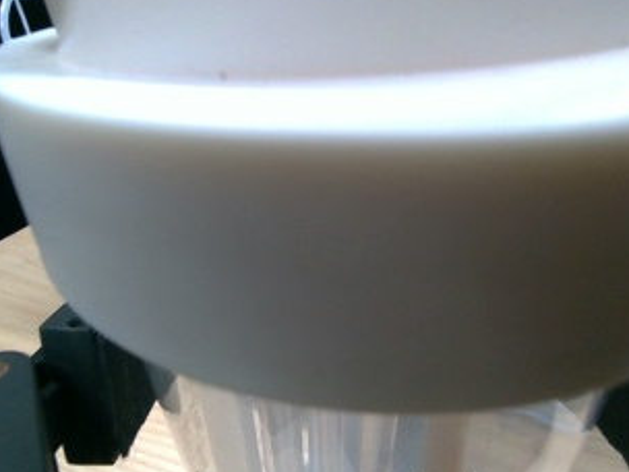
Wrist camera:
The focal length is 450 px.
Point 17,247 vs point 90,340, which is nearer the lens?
point 90,340
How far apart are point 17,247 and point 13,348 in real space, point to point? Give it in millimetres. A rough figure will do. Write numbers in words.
one hundred ninety-five millimetres
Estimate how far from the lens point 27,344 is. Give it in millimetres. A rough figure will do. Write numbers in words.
three hundred sixty-two millimetres
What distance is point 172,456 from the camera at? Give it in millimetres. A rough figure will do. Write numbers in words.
two hundred sixty-five millimetres
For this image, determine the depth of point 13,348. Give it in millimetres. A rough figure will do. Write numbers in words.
three hundred fifty-nine millimetres
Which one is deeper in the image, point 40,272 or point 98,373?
point 40,272
